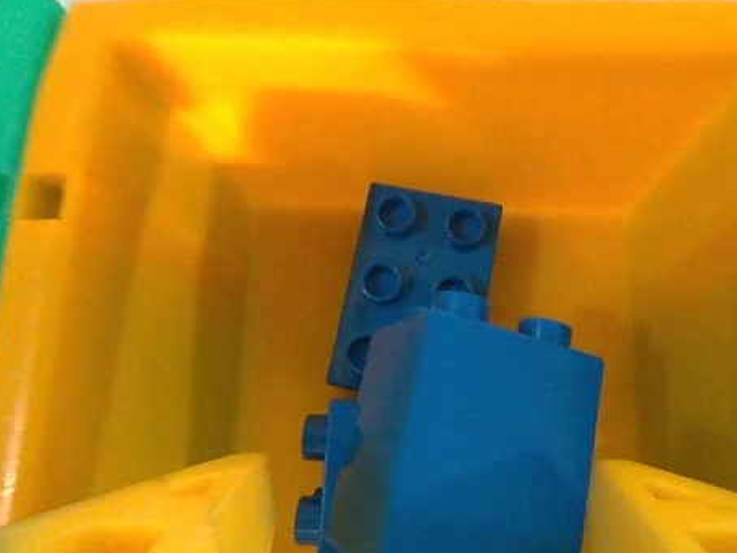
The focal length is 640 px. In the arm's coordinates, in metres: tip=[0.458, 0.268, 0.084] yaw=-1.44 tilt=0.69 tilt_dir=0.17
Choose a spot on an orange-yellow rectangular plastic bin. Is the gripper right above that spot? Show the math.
Orange-yellow rectangular plastic bin: pixel (720, 209)
Going straight down, the gripper lands at: (432, 491)
Gap right in the picture ≈ 0.050 m
Gap up in the picture ≈ 0.046 m
Picture right, in the arm's axes = (cos(yaw), sin(yaw)) = (cos(-1.44), sin(-1.44)) = (0.130, -0.991)
Picture up, in the arm's axes = (-sin(yaw), cos(yaw)) = (0.991, 0.130)
Move = gap right × picture right + gap up × picture up = 0.050 × (0.130, -0.991) + 0.046 × (0.991, 0.130) = (0.052, -0.044) m
New position = tip + move = (0.458, 0.268) + (0.052, -0.044) = (0.510, 0.224) m
Distance to move = √(0.052² + (-0.044)²) = 0.068 m
Lined up (within 0.02 m)? 0.068 ≥ 0.02, so no
